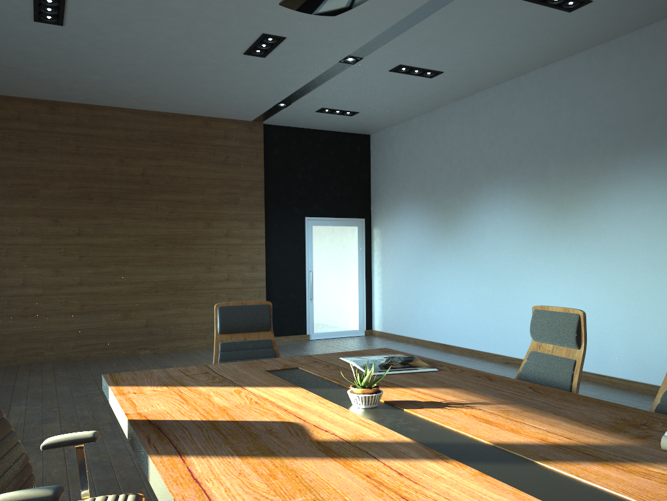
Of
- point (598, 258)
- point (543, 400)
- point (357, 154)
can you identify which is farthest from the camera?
point (357, 154)

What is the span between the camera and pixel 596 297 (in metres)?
6.42

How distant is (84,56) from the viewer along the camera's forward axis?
647 centimetres

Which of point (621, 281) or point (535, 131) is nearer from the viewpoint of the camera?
point (621, 281)

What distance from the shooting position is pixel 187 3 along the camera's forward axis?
5.19m

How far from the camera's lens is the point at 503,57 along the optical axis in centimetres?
666

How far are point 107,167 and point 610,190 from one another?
6782 millimetres

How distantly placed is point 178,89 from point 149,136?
4.32 ft

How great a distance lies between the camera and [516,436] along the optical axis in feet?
6.28

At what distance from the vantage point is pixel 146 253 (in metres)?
8.81

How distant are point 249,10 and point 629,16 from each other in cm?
365

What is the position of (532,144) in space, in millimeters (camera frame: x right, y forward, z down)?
(2483, 7199, -1653)

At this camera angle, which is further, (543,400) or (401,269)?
(401,269)

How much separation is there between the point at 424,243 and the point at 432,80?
8.82 ft

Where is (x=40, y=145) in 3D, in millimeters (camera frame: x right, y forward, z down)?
(-4137, 8135, -1850)

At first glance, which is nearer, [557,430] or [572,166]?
[557,430]

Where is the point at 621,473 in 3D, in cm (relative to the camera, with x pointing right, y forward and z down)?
(79, 158, 54)

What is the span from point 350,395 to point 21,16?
5.20 m

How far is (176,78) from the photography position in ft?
23.9

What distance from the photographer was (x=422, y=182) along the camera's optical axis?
928 cm

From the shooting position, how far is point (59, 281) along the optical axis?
8278 mm

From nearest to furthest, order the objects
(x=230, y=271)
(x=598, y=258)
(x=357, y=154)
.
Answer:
(x=598, y=258) < (x=230, y=271) < (x=357, y=154)

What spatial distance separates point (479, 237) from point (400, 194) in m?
2.13
